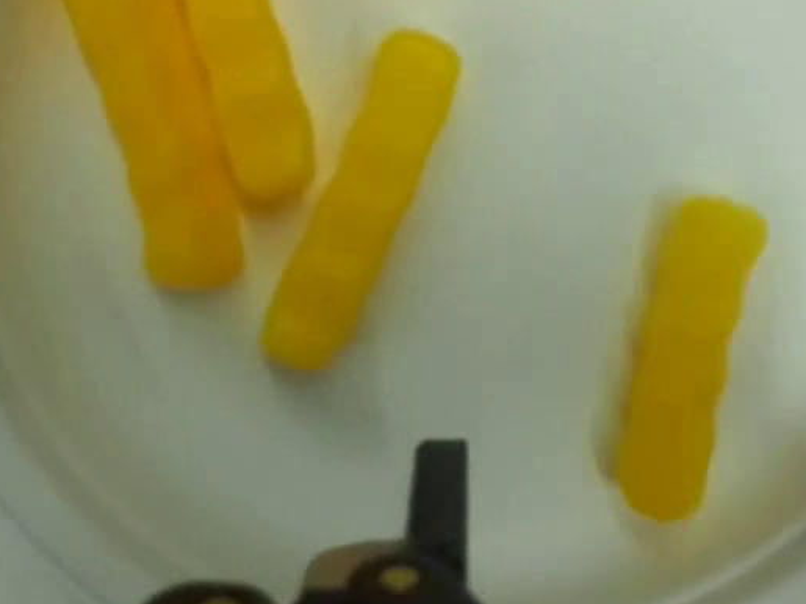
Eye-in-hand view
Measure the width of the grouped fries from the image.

About 1.2cm

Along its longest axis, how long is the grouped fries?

About 5.3cm

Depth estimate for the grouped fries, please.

About 16.8cm

